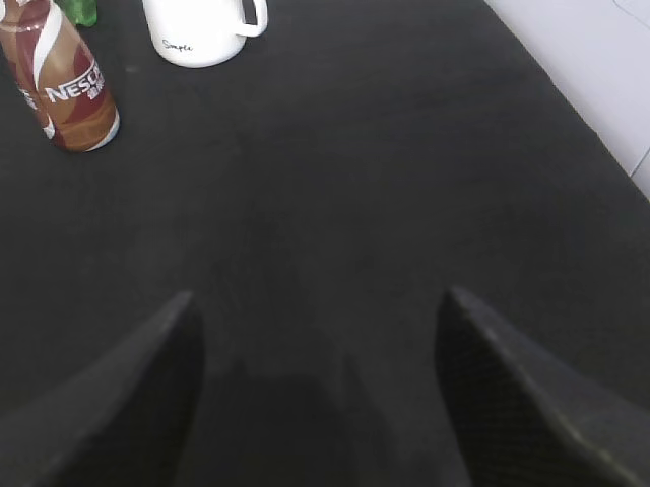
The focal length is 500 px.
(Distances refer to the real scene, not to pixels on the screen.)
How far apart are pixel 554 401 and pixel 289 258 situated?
0.28 metres

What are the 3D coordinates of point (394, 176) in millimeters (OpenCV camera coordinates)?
(51, -37, 378)

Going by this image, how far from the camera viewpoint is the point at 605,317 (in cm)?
31.2

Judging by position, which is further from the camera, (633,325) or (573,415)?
(633,325)

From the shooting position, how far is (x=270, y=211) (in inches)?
14.27

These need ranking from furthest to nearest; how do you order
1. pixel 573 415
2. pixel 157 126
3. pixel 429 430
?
1. pixel 157 126
2. pixel 429 430
3. pixel 573 415

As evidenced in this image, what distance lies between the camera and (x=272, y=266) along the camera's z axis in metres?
0.34

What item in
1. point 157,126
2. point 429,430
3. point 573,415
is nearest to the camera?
point 573,415

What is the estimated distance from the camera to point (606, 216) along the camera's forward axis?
0.35m

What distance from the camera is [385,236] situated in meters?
0.35

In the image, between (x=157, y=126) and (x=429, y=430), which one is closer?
(x=429, y=430)

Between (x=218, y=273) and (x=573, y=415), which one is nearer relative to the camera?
(x=573, y=415)

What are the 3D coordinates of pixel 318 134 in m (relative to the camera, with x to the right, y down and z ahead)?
(-0.007, -0.074, 0.405)

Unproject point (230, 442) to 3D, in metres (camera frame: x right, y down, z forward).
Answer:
(-0.053, 0.120, 0.276)

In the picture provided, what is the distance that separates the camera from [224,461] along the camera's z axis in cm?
27.1

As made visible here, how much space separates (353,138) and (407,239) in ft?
0.34

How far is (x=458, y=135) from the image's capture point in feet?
1.31

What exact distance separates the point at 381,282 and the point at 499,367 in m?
0.24

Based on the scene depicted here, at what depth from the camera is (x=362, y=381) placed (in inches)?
11.51

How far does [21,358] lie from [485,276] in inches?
11.63

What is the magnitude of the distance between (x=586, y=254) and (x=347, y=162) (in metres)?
0.18

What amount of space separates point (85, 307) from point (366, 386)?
18.6 cm

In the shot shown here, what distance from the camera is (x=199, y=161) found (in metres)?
0.39
